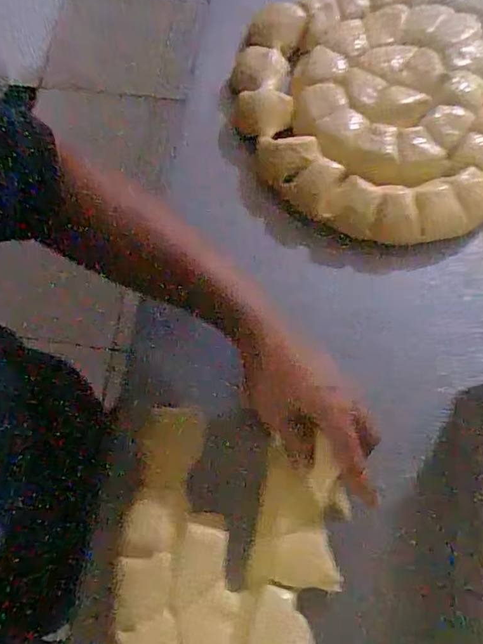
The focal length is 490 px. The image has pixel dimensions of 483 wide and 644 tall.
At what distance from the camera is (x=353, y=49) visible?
19.09 inches

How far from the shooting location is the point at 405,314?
422mm

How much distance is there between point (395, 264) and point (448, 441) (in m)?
0.158

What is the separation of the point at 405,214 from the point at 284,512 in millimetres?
269

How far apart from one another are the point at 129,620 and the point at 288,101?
17.56 inches

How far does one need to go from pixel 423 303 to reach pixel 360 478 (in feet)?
0.542

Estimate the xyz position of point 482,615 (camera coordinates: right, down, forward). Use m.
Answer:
(0.169, 0.206, 0.334)

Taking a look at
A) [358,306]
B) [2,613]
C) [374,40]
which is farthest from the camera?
[374,40]

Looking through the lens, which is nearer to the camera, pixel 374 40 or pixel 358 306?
pixel 358 306

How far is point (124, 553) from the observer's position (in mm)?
346

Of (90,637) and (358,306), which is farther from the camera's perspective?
(358,306)

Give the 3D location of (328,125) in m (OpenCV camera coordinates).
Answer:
(0.077, -0.172, 0.441)

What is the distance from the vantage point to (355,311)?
1.408 ft

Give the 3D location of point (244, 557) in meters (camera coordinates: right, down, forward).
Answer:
(0.002, 0.175, 0.354)

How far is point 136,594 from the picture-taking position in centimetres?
34.1

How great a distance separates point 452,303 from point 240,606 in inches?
11.77

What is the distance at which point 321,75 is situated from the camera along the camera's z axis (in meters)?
0.467

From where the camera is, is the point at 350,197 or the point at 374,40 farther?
the point at 374,40

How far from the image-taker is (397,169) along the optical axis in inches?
17.33

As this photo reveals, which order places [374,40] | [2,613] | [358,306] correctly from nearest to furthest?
[2,613] < [358,306] < [374,40]

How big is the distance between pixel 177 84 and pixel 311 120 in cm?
15.6

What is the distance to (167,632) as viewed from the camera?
0.336 metres

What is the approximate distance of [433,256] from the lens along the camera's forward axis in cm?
43.4
